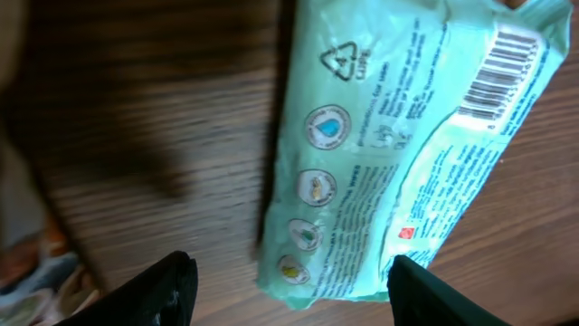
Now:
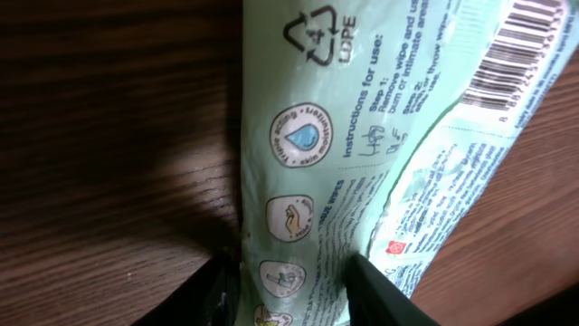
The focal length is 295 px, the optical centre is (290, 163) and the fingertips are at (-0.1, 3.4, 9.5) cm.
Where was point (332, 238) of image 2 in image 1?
[350, 218]
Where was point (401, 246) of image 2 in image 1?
[410, 231]
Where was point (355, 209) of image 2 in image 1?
[371, 196]
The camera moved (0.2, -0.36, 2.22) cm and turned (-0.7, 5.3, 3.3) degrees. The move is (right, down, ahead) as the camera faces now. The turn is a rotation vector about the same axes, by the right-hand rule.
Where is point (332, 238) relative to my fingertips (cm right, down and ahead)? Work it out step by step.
Match in image 1: (350, 218)
Lens distortion: small
Without the rotation = (350, 218) rotated by (0.7, -5.3, -3.3) degrees = (325, 211)
Disparity in y = 211 − 238 = -27 px
Pixels from centre = 211 − 163 = 48 px
Depth = (focal length × move down − pixels from centre × move ahead) / disparity = (295 × (-0.36) − 48 × 2.22) / (-27) = (-106.2 − 106.56) / (-27) = -212.76 / (-27) = 7.9 cm
Right of the camera = (x − centre x) × depth / focal length = (332 − 290) × 7.9 / 295 = 1.1 cm
Down from the camera = (y − centre y) × depth / focal length = (238 − 163) × 7.9 / 295 = 2.0 cm
Offset = (right, down, depth) − fingertips = (1.1, 2.0, 7.9) − (-0.1, 3.4, 9.5) = (1.2, -1.4, -1.6) cm
Between the fingers? no
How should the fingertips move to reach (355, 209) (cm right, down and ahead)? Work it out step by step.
Match in image 1: (371, 196)
Lens distortion: small
Without the rotation = (371, 196) rotated by (0.7, -5.3, -3.3) degrees = (344, 188)
Disparity in y = 188 − 209 = -21 px
Pixels from centre = 188 − 163 = 25 px
Depth = (focal length × move down − pixels from centre × move ahead) / disparity = (295 × (-0.36) − 25 × 2.22) / (-21) = (-106.2 − 55.5) / (-21) = -161.7 / (-21) = 7.7 cm
Right of the camera = (x − centre x) × depth / focal length = (355 − 290) × 7.7 / 295 = 1.7 cm
Down from the camera = (y − centre y) × depth / focal length = (209 − 163) × 7.7 / 295 = 1.2 cm
Offset = (right, down, depth) − fingertips = (1.7, 1.2, 7.7) − (-0.1, 3.4, 9.5) = (1.8, -2.2, -1.8) cm
Between the fingers? no
